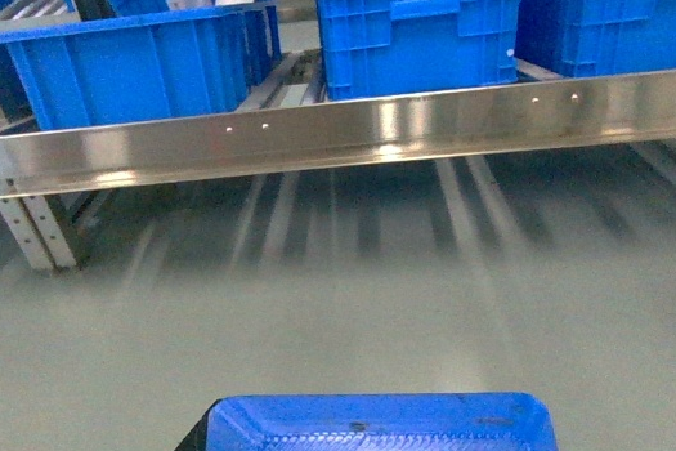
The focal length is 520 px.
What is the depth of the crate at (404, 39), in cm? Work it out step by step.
Physical size ≈ 30.8 cm
Edge pixels: (324, 50), (515, 26)
Size in the image = √((515 − 324)² + (50 − 26)²) = 193 px
Distance = focal length × physical size / size in the image = 520 × 30.8 / 193 = 83.0 cm
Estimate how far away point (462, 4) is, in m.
0.801
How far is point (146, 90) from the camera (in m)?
0.822
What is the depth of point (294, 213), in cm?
131.0
